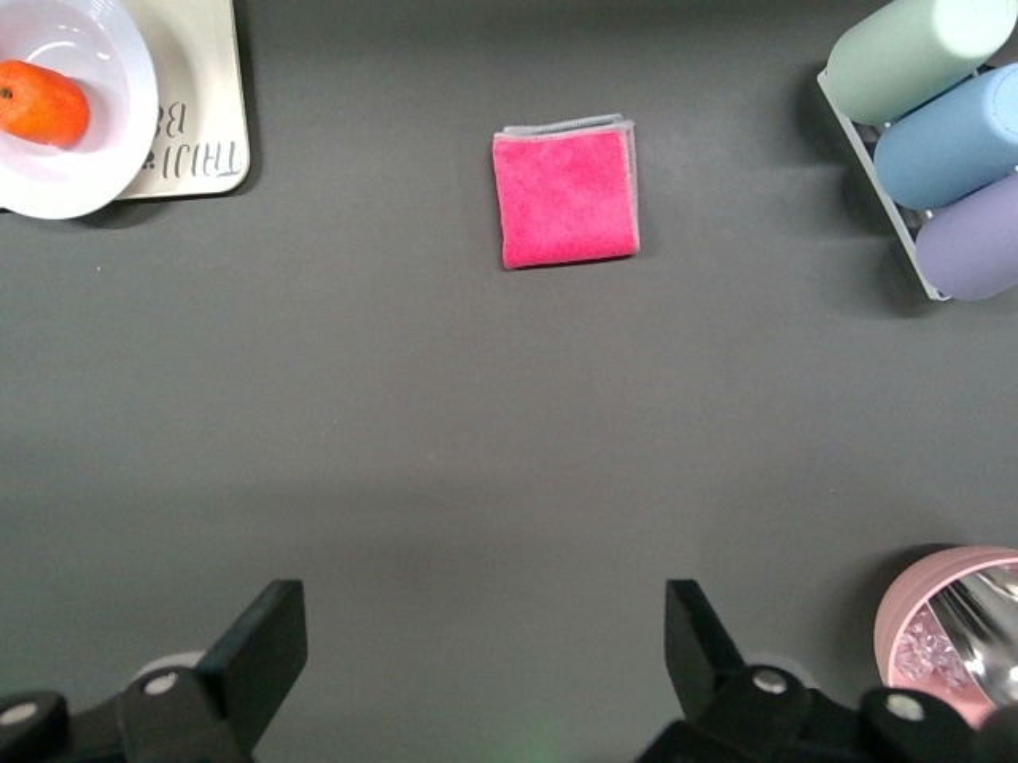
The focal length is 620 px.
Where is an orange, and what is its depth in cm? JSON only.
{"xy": [42, 100], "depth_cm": 52.9}
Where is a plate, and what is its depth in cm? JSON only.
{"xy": [85, 178], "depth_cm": 59.2}
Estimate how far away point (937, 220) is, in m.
0.47
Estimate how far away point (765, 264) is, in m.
0.55
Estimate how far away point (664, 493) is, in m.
0.59
